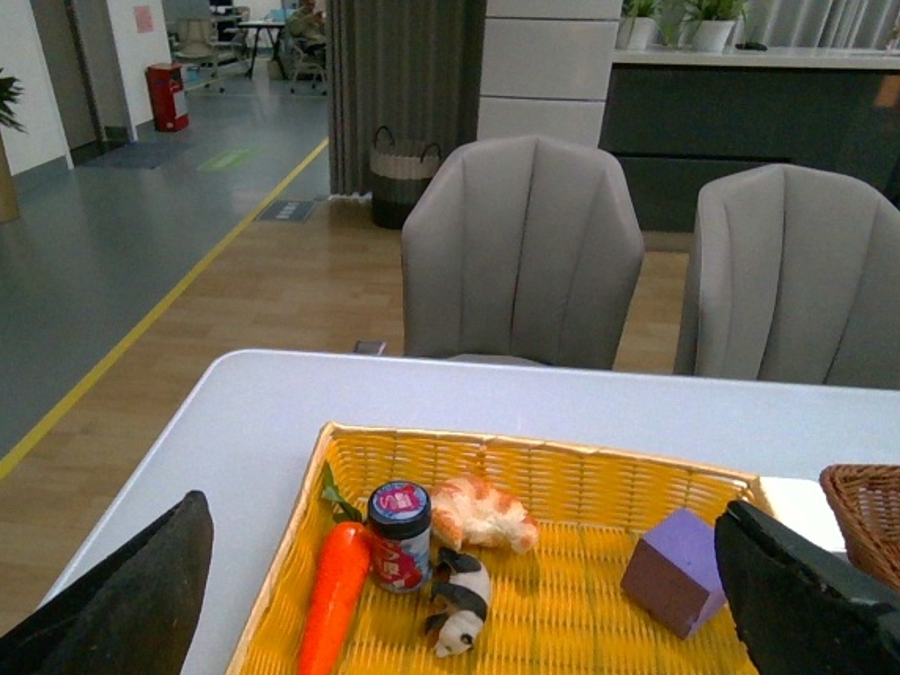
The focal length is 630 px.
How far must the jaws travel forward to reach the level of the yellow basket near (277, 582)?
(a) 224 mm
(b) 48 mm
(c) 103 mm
a

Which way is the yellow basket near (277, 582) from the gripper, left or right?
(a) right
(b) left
b

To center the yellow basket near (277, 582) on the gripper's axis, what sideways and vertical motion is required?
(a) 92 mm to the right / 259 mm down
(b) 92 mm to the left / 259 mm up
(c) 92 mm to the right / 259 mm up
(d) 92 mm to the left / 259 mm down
d

